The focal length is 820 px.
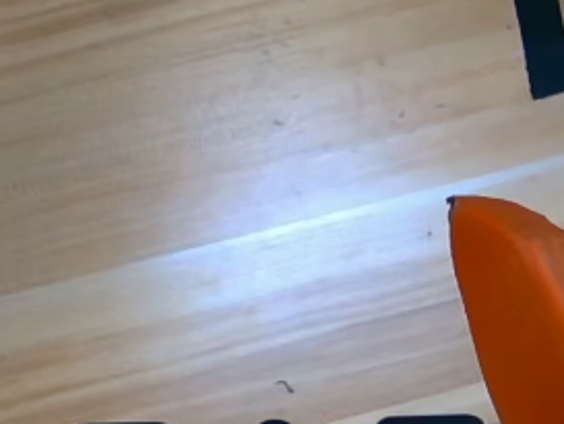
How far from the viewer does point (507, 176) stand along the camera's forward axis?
37.6 centimetres

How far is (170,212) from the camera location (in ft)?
1.148

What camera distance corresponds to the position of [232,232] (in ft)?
1.167

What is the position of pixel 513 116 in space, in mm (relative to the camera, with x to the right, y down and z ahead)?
(101, -42, 374)

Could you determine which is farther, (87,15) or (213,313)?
(213,313)

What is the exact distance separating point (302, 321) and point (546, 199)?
0.122 meters

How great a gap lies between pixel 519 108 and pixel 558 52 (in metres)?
0.030

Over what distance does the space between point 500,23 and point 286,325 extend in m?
0.162

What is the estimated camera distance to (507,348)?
0.403 ft

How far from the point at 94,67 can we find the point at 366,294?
0.510ft

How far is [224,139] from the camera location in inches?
13.82

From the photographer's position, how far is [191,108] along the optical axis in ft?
1.139

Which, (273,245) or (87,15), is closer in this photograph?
(87,15)

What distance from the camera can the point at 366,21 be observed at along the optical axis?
0.357 meters

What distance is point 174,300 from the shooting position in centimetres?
35.4

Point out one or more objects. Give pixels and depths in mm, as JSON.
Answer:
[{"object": "bare tabletop", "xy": [195, 120], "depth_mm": 348}]

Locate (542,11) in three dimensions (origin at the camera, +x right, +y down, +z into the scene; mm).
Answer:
(113, -88, 371)
